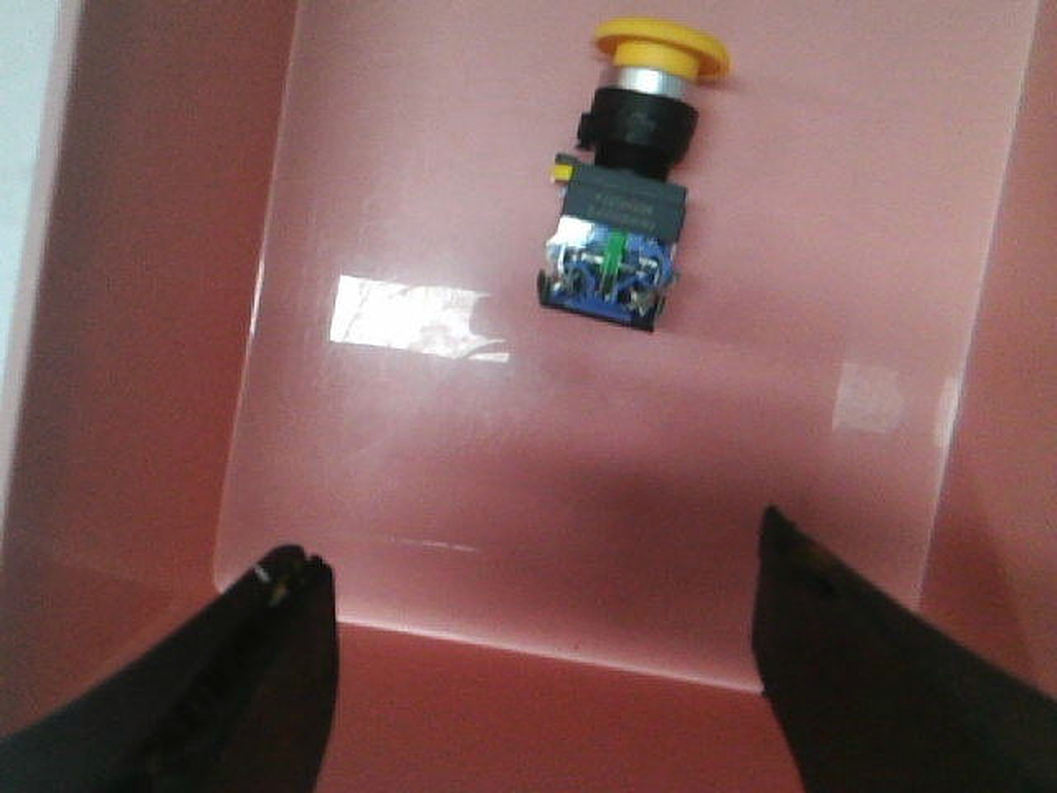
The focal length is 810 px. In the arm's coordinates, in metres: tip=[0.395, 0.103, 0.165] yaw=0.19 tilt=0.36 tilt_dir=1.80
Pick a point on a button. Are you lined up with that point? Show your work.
Button: at (630, 182)
Going straight down, the gripper lands at: (548, 479)
Error right in the picture ≈ 0.024 m
Error up in the picture ≈ 0.083 m
Picture right, in the arm's axes = (cos(yaw), sin(yaw)) = (cos(0.19), sin(0.19)) = (0.982, 0.189)
Picture up, in the arm's axes = (-sin(yaw), cos(yaw)) = (-0.189, 0.982)
Move = error right · picture right + error up · picture up = 0.024 · (0.982, 0.189) + 0.083 · (-0.189, 0.982) = (0.008, 0.086) m
Target = tip + move = (0.395, 0.103) + (0.008, 0.086) = (0.403, 0.189) m
Distance to move = √(0.008² + 0.086²) = 0.086 m
Lined up (within 0.02 m)? 0.086 ≥ 0.02, so no
